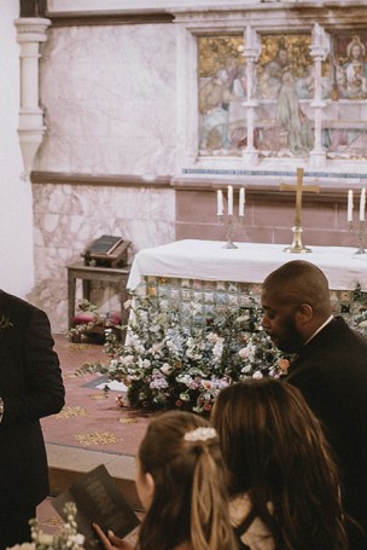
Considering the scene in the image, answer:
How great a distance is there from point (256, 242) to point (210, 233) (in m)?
0.42

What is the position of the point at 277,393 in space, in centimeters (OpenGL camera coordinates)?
(21, -27, -265)

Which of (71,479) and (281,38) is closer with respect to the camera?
(71,479)

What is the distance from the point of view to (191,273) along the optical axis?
7993 millimetres

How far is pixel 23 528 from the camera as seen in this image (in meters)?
3.84

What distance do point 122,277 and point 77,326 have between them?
1.93 ft

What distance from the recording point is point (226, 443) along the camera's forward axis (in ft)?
8.61

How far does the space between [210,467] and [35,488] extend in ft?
5.63

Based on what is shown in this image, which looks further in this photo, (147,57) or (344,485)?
(147,57)

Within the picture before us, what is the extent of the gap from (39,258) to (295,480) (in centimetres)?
773

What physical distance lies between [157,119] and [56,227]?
1371mm

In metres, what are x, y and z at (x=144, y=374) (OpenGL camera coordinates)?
(-0.26, -0.64, -7.40)

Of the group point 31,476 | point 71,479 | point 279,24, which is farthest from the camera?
point 279,24

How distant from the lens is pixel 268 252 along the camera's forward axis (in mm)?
8055

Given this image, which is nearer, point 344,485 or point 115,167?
point 344,485

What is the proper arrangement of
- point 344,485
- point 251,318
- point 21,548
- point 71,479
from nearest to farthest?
point 21,548 → point 344,485 → point 71,479 → point 251,318

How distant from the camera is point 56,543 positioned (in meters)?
2.40

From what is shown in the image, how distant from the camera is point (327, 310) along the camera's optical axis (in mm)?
3324

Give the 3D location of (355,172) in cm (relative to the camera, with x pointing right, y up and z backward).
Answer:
(139, 83, -915)

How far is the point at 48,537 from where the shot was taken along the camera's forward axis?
2.44m

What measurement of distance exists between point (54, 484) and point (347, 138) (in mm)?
4623

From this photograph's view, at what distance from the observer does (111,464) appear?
18.7ft

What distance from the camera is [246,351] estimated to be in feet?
22.6
